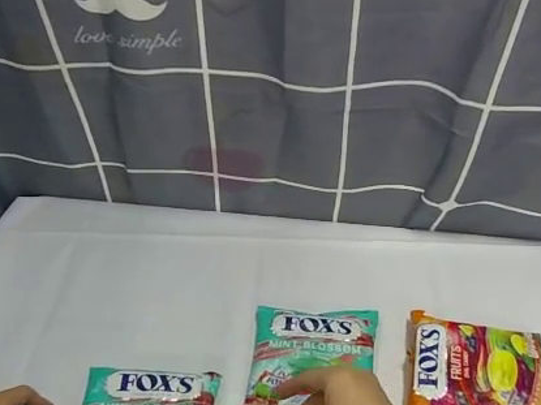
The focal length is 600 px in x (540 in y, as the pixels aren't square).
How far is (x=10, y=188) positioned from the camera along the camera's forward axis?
2.815 ft

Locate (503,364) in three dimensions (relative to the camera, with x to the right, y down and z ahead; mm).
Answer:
(240, 186, 606)

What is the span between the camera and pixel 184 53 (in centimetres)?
62.8

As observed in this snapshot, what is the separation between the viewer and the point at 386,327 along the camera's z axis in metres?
0.67

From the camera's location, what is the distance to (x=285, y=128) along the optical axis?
0.69 m

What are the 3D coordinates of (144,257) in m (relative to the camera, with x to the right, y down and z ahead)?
(-0.156, 0.076, 0.757)

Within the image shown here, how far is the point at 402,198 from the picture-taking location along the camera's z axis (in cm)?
75.3

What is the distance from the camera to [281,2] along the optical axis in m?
0.56

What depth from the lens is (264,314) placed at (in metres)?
0.68

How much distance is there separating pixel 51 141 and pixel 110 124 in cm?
8.9

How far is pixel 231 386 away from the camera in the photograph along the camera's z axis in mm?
608

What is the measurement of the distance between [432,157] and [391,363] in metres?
0.26

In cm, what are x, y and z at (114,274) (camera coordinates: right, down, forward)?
(-18.6, 9.6, 73.0)

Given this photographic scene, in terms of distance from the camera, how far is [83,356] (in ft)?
2.08
